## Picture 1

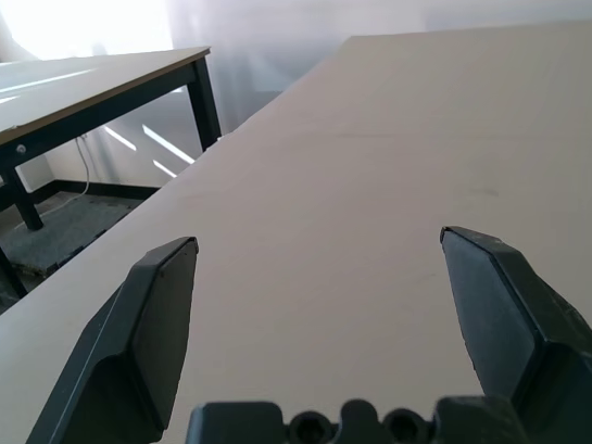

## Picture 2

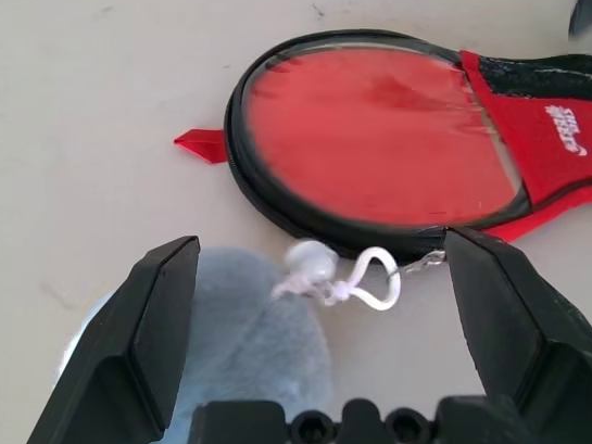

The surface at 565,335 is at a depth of 73 millimetres.
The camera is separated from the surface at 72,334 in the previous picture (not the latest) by 267 millimetres.
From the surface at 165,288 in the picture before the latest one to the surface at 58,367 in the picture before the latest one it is 195 millimetres.
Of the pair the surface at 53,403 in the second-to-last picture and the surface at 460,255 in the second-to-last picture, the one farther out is the surface at 460,255 in the second-to-last picture.
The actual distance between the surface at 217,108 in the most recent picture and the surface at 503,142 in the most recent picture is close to 190 millimetres.
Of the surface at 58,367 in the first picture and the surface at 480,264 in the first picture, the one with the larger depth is the surface at 58,367 in the first picture.
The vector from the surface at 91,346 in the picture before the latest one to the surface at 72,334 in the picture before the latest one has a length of 222 millimetres.
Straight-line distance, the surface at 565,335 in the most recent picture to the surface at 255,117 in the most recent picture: 220 millimetres.
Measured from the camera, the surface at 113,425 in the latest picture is 77 millimetres away.
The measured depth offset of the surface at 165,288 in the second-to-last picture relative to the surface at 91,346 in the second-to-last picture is 20 millimetres.
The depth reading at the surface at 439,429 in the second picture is 61 millimetres.
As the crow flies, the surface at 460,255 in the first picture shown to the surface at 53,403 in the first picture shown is 92 millimetres.
